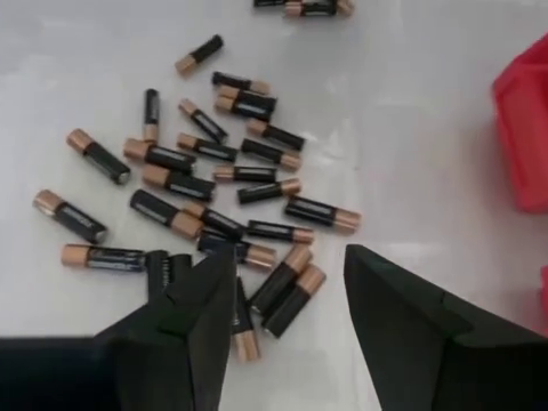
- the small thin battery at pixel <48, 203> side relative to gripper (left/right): left
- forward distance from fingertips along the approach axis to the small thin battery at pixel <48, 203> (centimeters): 12.0
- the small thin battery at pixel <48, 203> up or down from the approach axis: down
